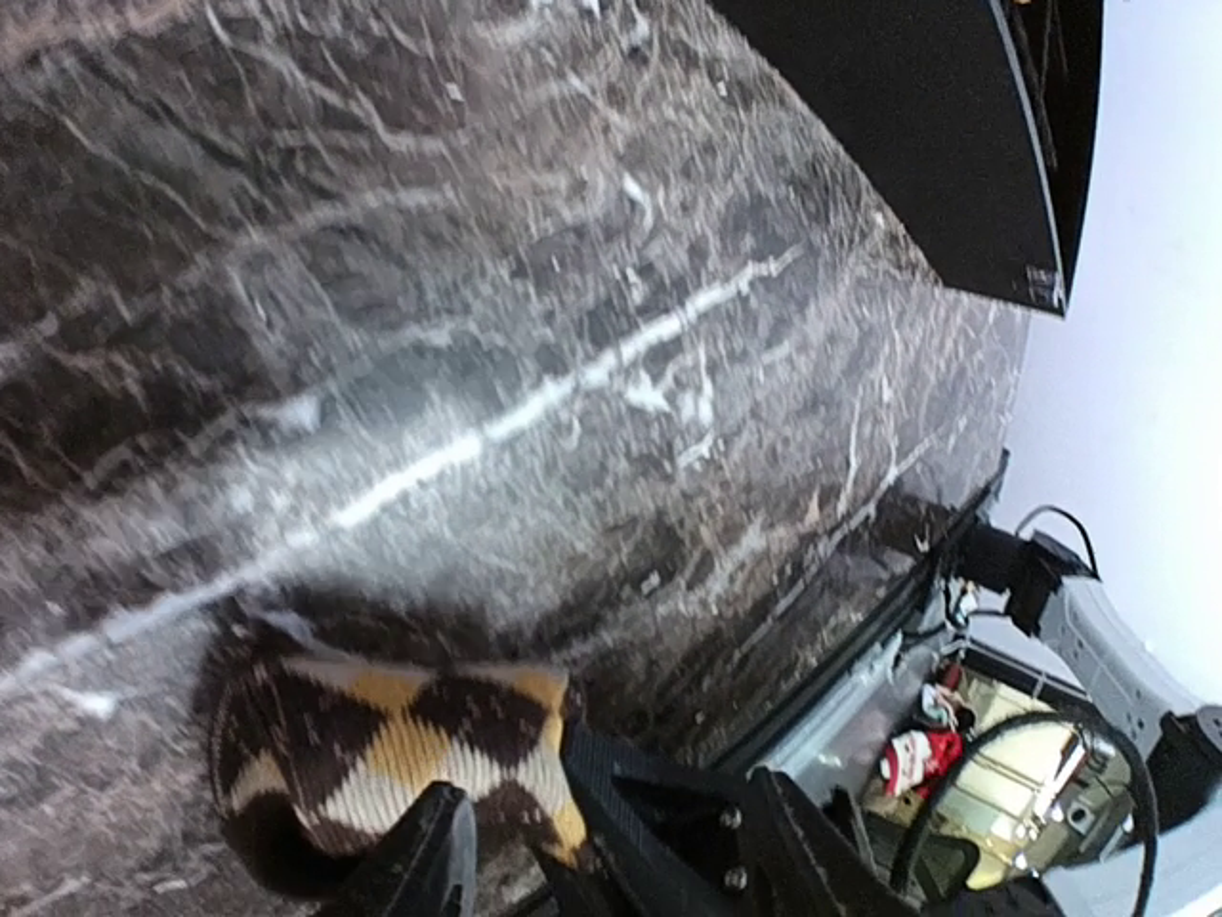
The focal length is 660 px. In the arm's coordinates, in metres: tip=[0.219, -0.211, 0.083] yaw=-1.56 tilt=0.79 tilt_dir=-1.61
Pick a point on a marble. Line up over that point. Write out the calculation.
Marble: pixel (443, 329)
Spot straight below the gripper: (447, 672)
Gap right in the picture ≈ 0.026 m
Gap up in the picture ≈ 0.058 m
Picture right, in the arm's axes = (cos(yaw), sin(yaw)) = (cos(-1.56), sin(-1.56)) = (0.011, -1.000)
Picture up, in the arm's axes = (-sin(yaw), cos(yaw)) = (1.000, 0.011)
Move = gap right * picture right + gap up * picture up = 0.026 * (0.011, -1.000) + 0.058 * (1.000, 0.011) = (0.058, -0.025) m
New position = tip + move = (0.219, -0.211) + (0.058, -0.025) = (0.277, -0.236) m
Length of the move = sqrt(0.058^2 + (-0.025)^2) = 0.063 m
Lined up before moving (within 0.02 m)? 0.063 >= 0.02, so no
